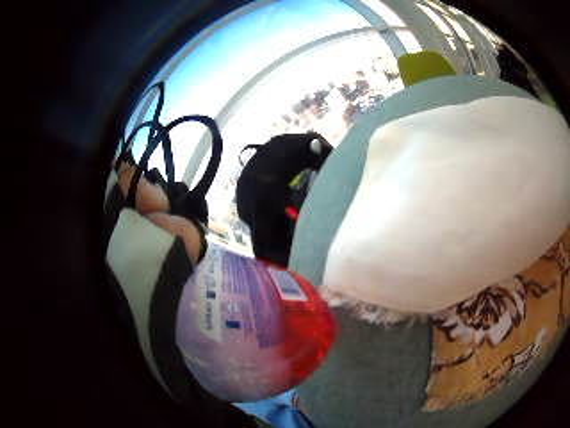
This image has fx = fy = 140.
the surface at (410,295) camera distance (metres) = 0.066
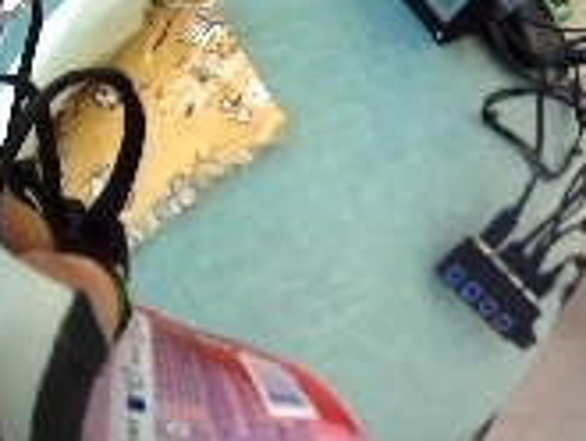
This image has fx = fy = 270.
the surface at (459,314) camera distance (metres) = 0.188
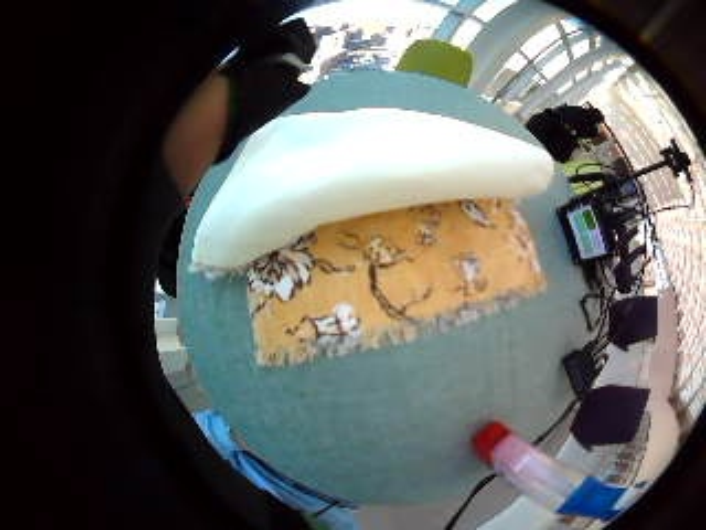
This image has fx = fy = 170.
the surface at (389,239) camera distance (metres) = 0.163
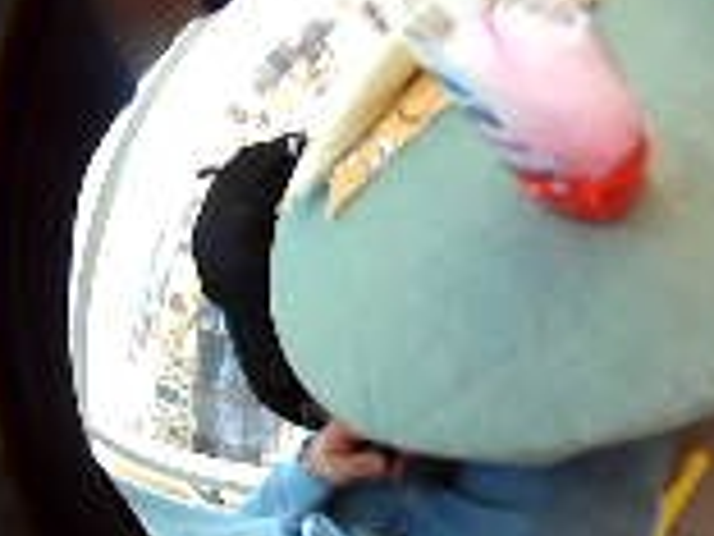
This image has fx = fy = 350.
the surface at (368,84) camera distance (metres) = 0.415
